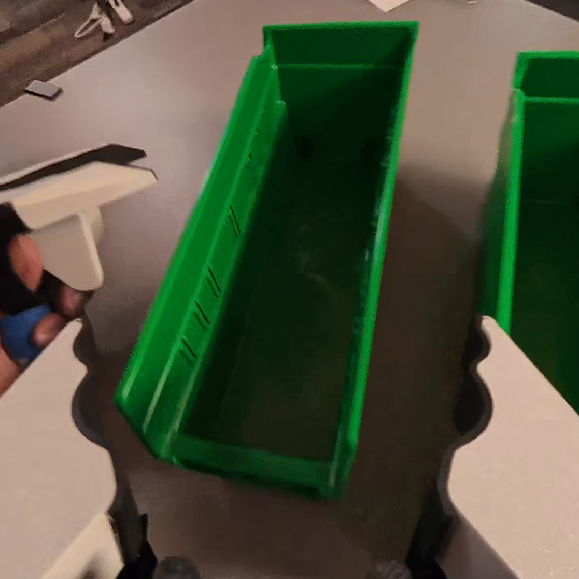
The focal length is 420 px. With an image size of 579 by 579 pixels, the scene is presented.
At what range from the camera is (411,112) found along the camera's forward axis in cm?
40.7

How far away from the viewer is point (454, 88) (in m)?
0.416

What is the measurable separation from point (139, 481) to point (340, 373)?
0.486ft

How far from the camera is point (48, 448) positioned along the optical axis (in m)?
0.074

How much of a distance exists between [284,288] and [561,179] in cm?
21.2

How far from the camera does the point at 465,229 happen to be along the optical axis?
327 millimetres

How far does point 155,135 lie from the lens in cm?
44.0

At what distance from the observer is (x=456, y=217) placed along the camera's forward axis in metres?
0.334

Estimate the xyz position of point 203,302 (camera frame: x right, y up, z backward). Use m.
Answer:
(-0.049, -0.010, -0.239)

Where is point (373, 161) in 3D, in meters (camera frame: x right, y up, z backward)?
(0.072, 0.105, -0.378)

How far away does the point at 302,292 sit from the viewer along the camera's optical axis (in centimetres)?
31.5

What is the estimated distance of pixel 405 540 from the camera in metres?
0.216

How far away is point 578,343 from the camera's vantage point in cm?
26.7

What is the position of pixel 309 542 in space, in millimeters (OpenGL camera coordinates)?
(11, -146, -221)
